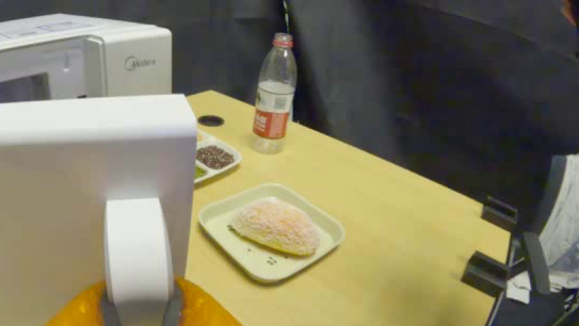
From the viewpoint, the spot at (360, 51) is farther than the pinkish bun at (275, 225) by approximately 0.529 meters.
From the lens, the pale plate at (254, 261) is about 0.408 meters away.
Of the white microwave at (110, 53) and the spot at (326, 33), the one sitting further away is the spot at (326, 33).
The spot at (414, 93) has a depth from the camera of 0.946 meters.
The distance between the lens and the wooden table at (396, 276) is 0.433 meters.
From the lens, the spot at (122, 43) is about 0.251 meters away.
